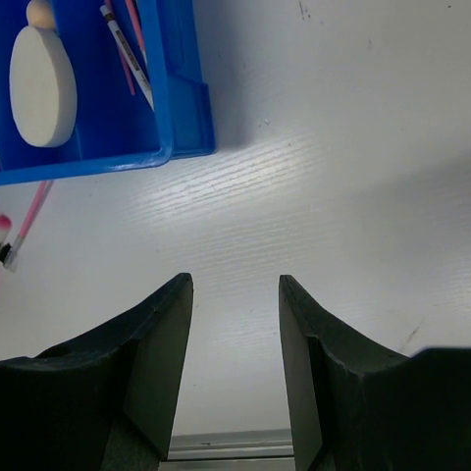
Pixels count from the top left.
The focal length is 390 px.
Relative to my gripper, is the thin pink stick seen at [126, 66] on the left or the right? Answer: Left for the thin pink stick seen at [126, 66].
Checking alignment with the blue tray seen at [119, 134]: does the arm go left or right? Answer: I'd say left.
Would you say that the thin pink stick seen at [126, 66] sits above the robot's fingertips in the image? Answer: Yes.
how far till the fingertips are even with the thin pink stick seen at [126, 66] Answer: The thin pink stick seen at [126, 66] is 22.8 cm ahead.
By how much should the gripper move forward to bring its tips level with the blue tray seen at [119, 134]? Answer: Roughly 19.2 cm.
